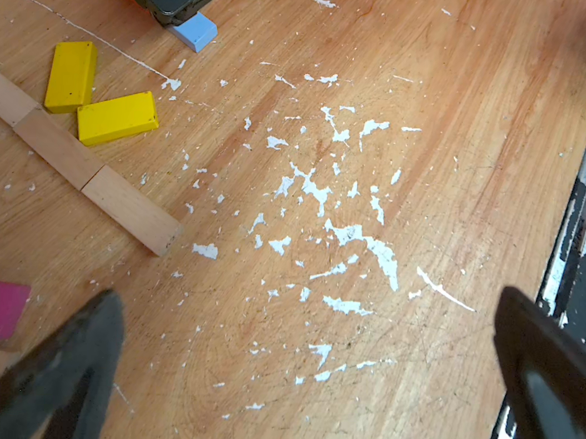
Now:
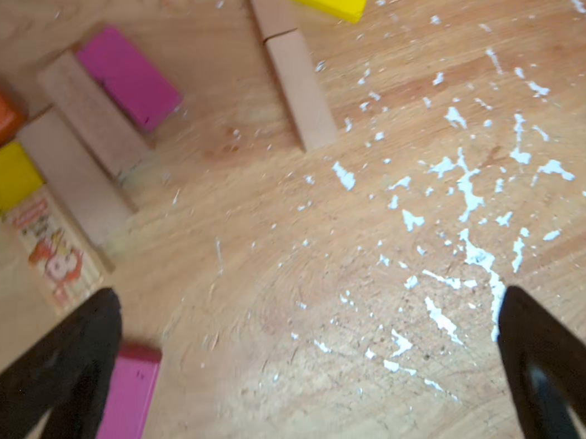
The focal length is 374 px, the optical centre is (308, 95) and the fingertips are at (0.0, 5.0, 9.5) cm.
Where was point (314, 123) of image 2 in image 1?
[154, 229]
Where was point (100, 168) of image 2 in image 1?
out of view
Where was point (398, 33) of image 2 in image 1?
[198, 111]
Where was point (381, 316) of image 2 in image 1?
[294, 341]
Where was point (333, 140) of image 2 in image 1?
[181, 229]
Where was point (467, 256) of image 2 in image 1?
[340, 239]
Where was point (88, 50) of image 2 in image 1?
out of view
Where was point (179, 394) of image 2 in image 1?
out of view
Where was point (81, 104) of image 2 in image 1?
out of view
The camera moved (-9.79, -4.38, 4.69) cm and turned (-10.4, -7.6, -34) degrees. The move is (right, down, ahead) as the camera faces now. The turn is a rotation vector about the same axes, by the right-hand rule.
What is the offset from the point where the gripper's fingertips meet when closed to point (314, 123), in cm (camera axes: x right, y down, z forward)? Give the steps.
In image 1: (154, 229)
Lens distortion: small
With the camera's turn undone = (154, 229) rotated by (10.4, 7.6, 34) degrees = (184, 70)
Parallax in x = 184 − 314 = -130 px
Pixels from centre = 184 − 308 = -124 px
Depth = (focal length × move right − pixels from centre × move ahead) ÷ parallax = (374 × (-9.79) − (-124) × 4.69) ÷ (-130) = (-3661.46 − (-581.56)) ÷ (-130) = -3079.9 ÷ (-130) = 23.7 cm
Right of the camera = (x − centre x) × depth ÷ focal length = (314 − 308) × 23.7 ÷ 374 = 0.4 cm
Down from the camera = (y − centre y) × depth ÷ focal length = (123 − 95) × 23.7 ÷ 374 = 1.8 cm
From the fingertips = (right, down, depth) − fingertips = (0.4, 1.8, 23.7) − (0.0, 5.0, 9.5) = (0.4, -3.2, 14.2) cm
Between the fingers? no
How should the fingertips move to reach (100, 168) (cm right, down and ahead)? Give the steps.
In image 1: out of view, so can't triangulate
Estimated depth ≈ 21.6 cm
Right of the camera ≈ -12.1 cm
Down from the camera ≈ 4.0 cm
From the fingertips = (right, down, depth) − fingertips = (-12.1, 4.0, 21.6) − (0.0, 5.0, 9.5) = (-12.1, -1.0, 12.1) cm
Between the fingers? no
